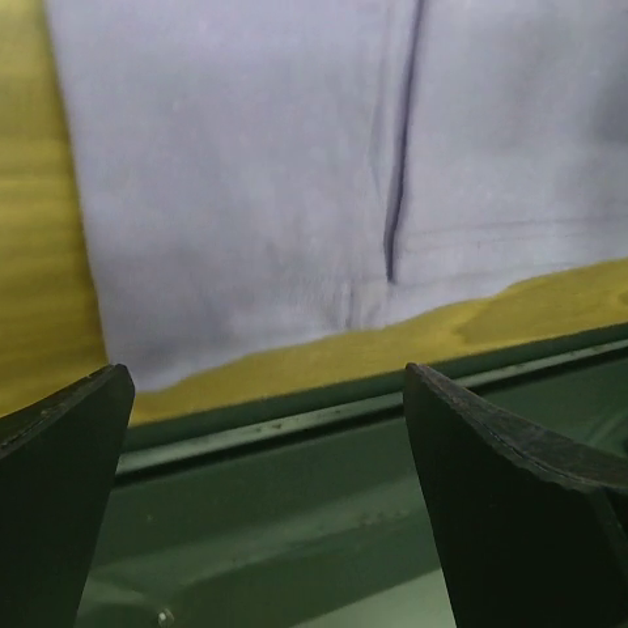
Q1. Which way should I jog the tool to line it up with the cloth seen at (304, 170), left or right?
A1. Right.

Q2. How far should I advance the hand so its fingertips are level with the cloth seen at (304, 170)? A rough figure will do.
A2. Roughly 7 cm.

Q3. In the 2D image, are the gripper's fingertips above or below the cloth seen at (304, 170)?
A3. Below.

